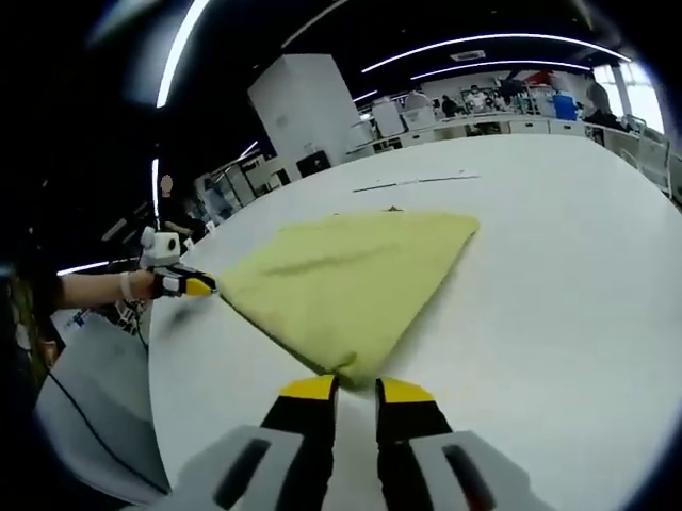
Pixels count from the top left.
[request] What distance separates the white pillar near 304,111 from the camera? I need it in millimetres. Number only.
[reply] 2327
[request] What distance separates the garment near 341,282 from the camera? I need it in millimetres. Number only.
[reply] 201
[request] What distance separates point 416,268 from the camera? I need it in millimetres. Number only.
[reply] 175
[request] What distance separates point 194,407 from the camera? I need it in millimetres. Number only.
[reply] 137
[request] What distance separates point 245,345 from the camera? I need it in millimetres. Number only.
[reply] 188
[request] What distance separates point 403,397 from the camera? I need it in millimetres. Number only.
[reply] 82
